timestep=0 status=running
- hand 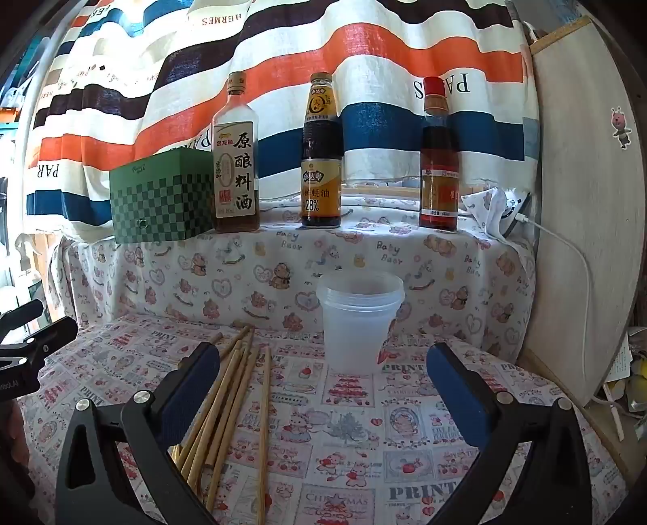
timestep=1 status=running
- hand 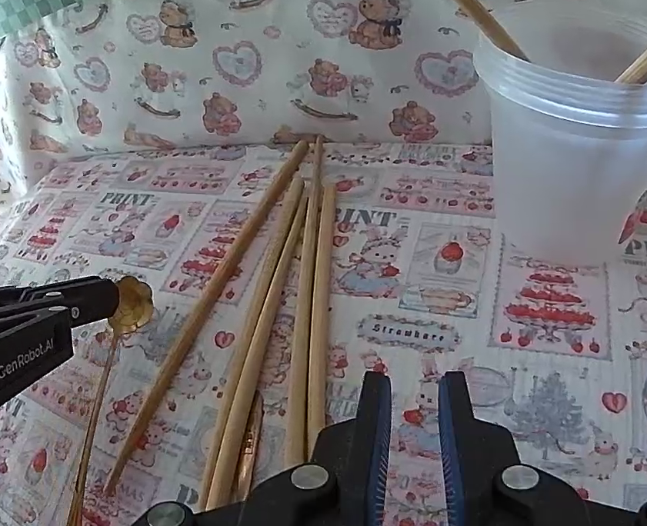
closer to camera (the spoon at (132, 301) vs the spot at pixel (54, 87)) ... The spoon at (132, 301)
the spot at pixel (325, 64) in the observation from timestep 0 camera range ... 29.1cm
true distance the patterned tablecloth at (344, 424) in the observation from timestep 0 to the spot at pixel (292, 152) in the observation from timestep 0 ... 37.4cm
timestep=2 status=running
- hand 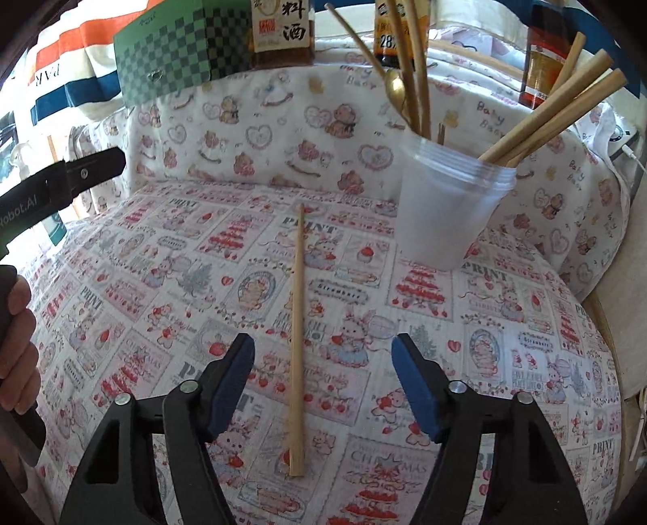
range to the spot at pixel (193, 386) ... 6.9cm
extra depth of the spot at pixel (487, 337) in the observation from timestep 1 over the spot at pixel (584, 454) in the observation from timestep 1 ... 4.5cm
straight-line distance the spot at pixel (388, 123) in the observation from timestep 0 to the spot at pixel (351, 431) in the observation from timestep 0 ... 35.2cm
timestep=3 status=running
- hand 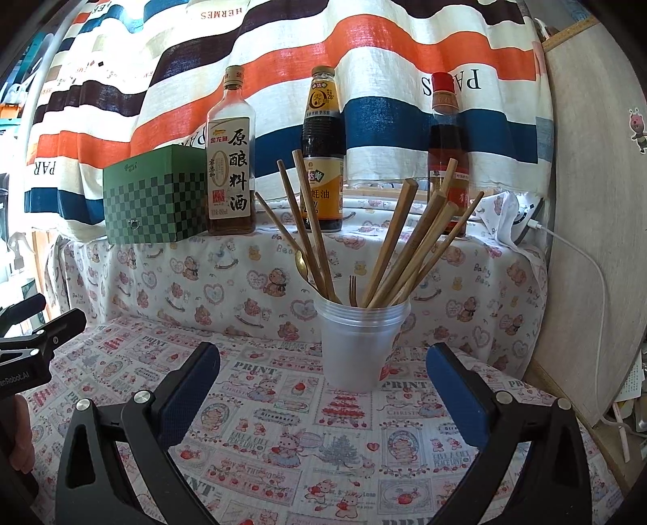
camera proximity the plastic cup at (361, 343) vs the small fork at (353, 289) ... The plastic cup
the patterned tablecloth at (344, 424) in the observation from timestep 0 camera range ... 19.6cm
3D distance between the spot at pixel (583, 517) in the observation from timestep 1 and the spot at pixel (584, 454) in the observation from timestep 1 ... 10.9cm
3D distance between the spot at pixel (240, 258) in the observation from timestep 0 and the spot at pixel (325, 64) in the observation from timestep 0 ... 33.7cm
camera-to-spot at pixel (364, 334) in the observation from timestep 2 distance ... 15.8cm
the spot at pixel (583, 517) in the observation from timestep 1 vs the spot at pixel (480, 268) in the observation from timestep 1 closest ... The spot at pixel (583, 517) in the observation from timestep 1
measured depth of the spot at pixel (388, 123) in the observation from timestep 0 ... 27.5cm
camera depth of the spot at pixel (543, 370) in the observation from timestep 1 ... 17.5cm
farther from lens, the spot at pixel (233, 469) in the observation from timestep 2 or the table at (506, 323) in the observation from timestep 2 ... The table at (506, 323) in the observation from timestep 2
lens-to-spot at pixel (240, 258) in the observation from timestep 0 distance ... 33.4cm
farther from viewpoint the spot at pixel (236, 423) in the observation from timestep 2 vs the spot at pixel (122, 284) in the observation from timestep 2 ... The spot at pixel (122, 284) in the observation from timestep 2
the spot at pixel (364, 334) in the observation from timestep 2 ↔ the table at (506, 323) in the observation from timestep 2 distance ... 12.2cm
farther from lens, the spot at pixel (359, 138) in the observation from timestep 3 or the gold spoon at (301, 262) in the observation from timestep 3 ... The spot at pixel (359, 138) in the observation from timestep 3
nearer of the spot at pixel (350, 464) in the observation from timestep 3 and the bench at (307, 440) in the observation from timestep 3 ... The spot at pixel (350, 464) in the observation from timestep 3
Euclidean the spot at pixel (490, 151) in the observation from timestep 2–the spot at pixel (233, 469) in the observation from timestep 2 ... 23.5cm
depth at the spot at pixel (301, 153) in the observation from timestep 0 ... 33.4cm
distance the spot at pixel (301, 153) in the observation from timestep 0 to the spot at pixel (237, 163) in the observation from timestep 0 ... 9.4cm
